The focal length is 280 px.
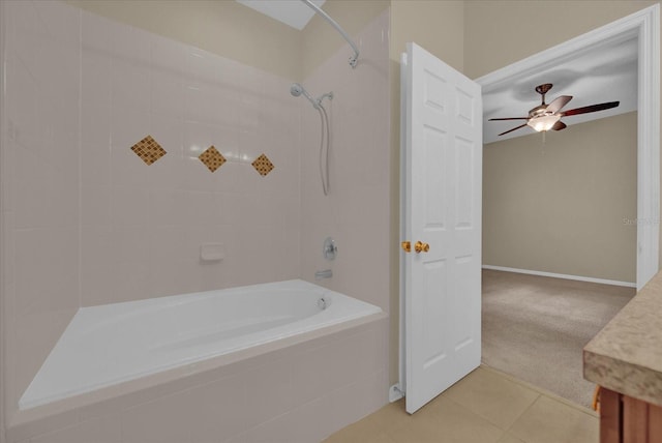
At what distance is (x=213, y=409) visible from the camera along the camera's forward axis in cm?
101

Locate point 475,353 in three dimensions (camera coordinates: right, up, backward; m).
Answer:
(0.94, -0.86, -1.84)

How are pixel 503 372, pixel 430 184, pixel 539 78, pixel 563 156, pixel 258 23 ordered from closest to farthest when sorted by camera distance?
pixel 430 184
pixel 503 372
pixel 258 23
pixel 539 78
pixel 563 156

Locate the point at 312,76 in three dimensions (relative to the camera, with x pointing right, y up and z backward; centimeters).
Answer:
(-15, 117, -227)

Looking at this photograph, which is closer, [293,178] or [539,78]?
[293,178]

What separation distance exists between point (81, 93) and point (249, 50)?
1143mm

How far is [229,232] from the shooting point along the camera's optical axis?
2100 millimetres

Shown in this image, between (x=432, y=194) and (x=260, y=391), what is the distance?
48.5 inches

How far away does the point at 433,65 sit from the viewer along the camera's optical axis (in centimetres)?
152

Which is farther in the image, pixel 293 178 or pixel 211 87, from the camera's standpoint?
pixel 293 178

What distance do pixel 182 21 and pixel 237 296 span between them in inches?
75.7

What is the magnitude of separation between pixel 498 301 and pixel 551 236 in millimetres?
2488

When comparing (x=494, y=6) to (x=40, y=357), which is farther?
(x=494, y=6)

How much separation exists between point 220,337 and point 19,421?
1186 millimetres

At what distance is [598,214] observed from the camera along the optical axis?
14.6 ft

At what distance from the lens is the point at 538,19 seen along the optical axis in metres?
1.68

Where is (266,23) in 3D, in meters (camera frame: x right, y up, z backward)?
(-0.51, 1.57, -2.25)

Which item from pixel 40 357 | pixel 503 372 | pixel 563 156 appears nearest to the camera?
pixel 40 357

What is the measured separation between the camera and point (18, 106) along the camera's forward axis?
934 millimetres

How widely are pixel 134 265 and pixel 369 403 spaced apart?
1.61 metres

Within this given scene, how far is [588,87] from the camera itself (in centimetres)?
354

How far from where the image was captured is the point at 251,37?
2.19 meters

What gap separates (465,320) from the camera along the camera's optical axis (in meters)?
1.77
